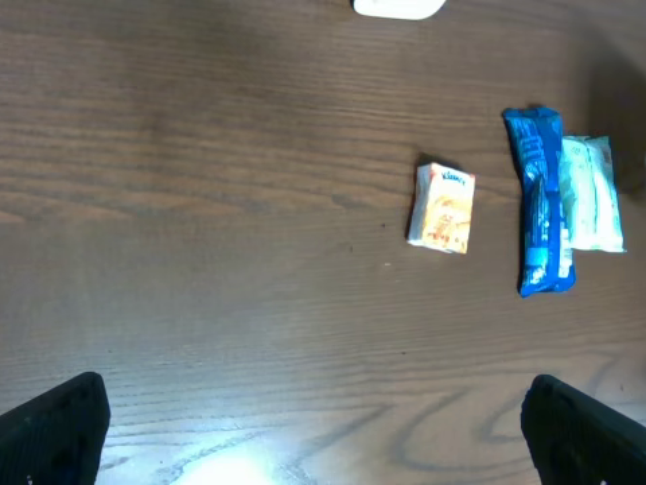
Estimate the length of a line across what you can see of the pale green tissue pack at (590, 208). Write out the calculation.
True size: about 12.1 cm
Edge pixels: (580, 137), (596, 249)
Apparent size = sqrt((596 - 580)^2 + (249 - 137)^2) = 113 px
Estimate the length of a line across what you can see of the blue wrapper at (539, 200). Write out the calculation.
True size: about 18.9 cm
Edge pixels: (532, 110), (548, 291)
Apparent size = sqrt((548 - 532)^2 + (291 - 110)^2) = 182 px
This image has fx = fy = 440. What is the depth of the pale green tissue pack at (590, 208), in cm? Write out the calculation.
Depth = focal length * true size / apparent size = 440 * 12.1 / 113 = 47.1 cm
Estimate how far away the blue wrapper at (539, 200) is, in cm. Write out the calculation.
Depth = focal length * true size / apparent size = 440 * 18.9 / 182 = 45.7 cm
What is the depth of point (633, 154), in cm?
52.4
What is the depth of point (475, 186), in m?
0.443
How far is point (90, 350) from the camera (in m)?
0.319
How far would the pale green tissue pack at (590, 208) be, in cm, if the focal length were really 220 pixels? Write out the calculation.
Depth = focal length * true size / apparent size = 220 * 12.1 / 113 = 23.6 cm
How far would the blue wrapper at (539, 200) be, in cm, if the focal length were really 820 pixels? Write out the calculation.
Depth = focal length * true size / apparent size = 820 * 18.9 / 182 = 85.2 cm
